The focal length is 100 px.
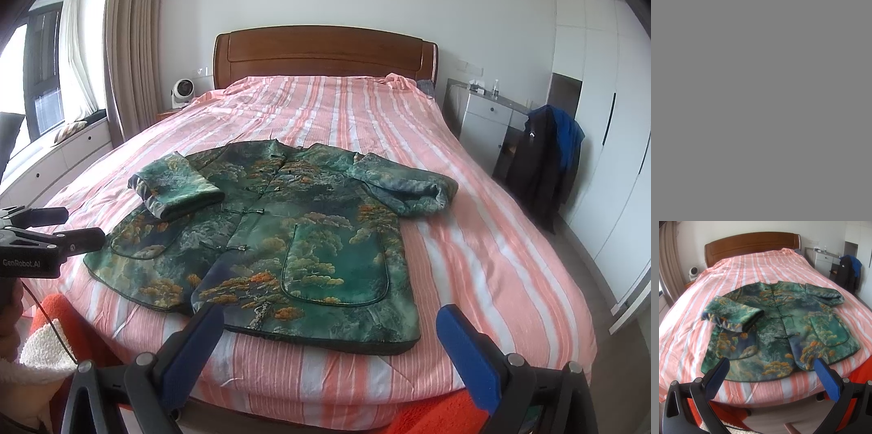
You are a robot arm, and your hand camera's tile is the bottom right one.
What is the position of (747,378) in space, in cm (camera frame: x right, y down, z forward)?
(-5.0, 13.3, 23.9)

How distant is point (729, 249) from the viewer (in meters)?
1.45

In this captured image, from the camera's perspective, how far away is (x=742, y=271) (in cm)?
107.1

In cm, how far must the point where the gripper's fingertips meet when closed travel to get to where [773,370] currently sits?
14.2

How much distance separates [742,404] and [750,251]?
2.15 meters

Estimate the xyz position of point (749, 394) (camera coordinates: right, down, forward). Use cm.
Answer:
(-4.8, 19.3, 24.7)

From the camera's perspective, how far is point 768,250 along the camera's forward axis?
1564 millimetres

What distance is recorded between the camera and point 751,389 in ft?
0.83

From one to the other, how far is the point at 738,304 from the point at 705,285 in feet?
2.19

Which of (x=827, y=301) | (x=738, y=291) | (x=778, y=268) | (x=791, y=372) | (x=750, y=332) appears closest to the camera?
(x=791, y=372)

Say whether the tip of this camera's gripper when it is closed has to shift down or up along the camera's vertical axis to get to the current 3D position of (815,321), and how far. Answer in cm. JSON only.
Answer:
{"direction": "up", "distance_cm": 6.3}

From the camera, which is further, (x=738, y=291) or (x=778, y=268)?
(x=778, y=268)

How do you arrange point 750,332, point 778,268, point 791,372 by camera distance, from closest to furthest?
1. point 791,372
2. point 750,332
3. point 778,268

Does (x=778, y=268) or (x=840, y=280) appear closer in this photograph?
(x=778, y=268)

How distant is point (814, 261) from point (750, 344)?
7.042 ft

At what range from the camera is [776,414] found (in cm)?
54.1

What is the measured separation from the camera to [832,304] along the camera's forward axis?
1.473 ft

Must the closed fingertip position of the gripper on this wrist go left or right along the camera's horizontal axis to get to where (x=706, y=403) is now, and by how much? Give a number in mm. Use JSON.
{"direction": "left", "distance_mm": 48}

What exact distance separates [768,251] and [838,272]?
4.813 feet

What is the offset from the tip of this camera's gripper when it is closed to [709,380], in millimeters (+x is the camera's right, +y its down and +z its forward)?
(-57, 4, -62)

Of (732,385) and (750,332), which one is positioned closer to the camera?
(732,385)

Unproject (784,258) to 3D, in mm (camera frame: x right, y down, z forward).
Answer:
(311, -1219, 1470)

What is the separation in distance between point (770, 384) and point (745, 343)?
15.2 cm

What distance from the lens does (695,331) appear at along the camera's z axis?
16.62 inches

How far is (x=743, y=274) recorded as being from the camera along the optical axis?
3.283ft

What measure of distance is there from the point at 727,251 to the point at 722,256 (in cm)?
13.9

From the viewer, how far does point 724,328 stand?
370mm
